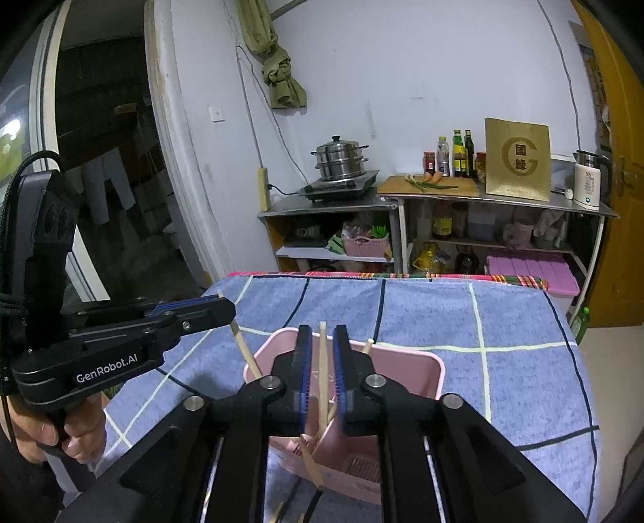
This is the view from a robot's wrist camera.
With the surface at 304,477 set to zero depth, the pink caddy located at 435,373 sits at -0.033 metres.
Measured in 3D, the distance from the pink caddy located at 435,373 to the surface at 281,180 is 1.458 metres.
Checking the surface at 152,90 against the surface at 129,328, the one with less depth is the surface at 129,328.
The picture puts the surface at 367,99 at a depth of 1.211 metres.
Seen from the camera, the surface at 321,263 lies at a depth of 1.544 metres.
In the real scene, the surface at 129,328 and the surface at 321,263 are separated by 1.457 metres, point to point.
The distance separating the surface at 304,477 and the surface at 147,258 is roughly 3.578 metres.
